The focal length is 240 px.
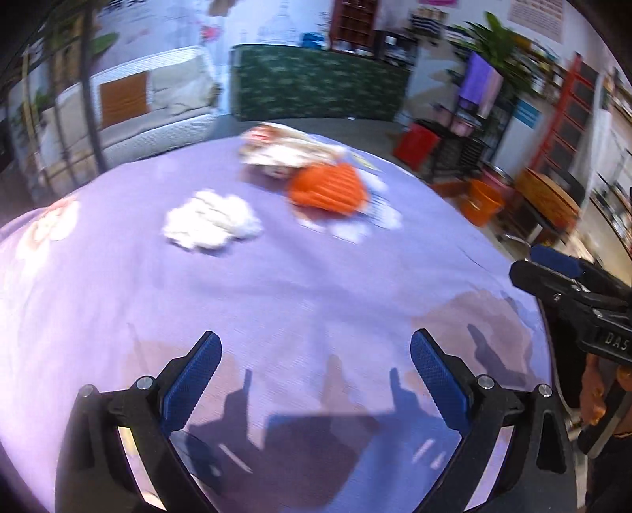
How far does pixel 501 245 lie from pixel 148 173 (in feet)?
6.361

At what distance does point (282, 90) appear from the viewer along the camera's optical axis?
170.6cm

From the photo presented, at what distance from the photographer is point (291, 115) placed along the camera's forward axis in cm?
191.6

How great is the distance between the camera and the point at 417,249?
259 millimetres

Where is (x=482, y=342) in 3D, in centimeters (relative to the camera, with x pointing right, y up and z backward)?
(15.7, -7.3, -18.4)

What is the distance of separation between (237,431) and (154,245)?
192 millimetres

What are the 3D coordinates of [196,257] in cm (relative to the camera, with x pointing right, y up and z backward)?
(-11.4, 0.7, -21.0)

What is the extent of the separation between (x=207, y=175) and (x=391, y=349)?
11.61 inches

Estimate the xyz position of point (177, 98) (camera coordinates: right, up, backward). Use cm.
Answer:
(-78.5, 94.0, -95.0)

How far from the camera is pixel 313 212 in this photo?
27.4 cm

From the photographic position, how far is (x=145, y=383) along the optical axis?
0.197 feet

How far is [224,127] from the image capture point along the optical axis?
66.41 inches

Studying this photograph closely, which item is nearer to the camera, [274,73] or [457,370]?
[457,370]

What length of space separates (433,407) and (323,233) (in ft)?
0.653

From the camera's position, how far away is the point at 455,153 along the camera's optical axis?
1.487 meters

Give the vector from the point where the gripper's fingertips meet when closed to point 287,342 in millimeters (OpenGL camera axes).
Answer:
(-22, -23, -45)

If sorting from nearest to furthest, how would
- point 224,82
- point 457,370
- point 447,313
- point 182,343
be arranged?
point 457,370 → point 182,343 → point 447,313 → point 224,82

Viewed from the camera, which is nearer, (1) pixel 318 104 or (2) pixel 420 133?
(2) pixel 420 133

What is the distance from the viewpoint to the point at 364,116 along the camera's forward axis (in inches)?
87.81

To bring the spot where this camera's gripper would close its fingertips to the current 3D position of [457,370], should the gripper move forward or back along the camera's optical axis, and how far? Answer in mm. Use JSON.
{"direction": "back", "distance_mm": 58}

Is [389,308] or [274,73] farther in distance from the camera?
[274,73]

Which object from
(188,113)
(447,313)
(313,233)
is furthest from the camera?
(188,113)

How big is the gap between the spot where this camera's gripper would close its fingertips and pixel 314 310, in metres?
0.067

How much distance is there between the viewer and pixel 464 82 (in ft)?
2.834

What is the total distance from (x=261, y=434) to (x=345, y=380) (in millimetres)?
71

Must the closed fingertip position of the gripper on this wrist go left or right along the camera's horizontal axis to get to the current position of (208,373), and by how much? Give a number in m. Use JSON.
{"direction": "left", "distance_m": 0.047}

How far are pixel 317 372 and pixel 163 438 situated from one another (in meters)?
0.133
